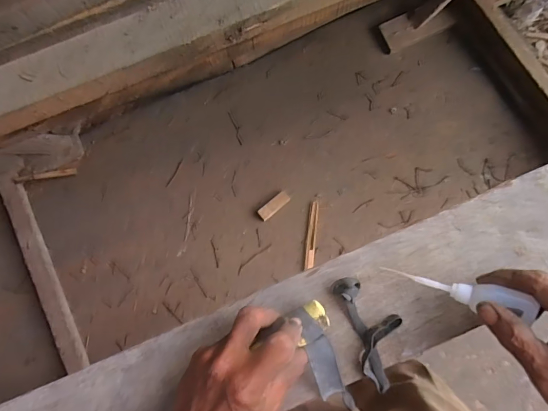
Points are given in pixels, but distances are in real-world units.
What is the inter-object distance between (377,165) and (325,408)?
2.786 ft

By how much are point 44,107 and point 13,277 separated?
969 millimetres

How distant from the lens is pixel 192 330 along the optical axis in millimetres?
383

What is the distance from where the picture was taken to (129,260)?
1190 millimetres

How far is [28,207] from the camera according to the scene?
1.165 meters

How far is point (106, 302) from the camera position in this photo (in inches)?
45.60

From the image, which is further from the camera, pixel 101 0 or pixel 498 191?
pixel 101 0

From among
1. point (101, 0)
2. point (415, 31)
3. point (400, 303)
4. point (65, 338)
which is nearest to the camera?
point (400, 303)

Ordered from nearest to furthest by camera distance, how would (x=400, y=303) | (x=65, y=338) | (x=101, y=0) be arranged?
(x=400, y=303) < (x=101, y=0) < (x=65, y=338)

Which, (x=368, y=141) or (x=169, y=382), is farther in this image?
(x=368, y=141)

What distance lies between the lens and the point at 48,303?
109.4 centimetres

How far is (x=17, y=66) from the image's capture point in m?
0.415

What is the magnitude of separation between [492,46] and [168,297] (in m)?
1.279

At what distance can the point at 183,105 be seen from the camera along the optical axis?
1.261 m

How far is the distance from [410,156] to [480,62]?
365 mm

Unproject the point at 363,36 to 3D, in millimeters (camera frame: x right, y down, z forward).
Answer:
(302, -569, 1263)

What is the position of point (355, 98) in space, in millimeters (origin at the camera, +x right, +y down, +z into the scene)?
(273, -359, 1256)

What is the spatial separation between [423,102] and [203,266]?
898 millimetres

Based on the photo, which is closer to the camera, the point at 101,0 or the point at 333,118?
the point at 101,0

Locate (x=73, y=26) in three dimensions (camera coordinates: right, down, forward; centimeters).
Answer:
(-25.2, -22.4, 46.9)

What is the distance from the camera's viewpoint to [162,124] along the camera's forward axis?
4.074 ft

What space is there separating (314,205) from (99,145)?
74.3cm

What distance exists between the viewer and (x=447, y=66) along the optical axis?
48.39 inches
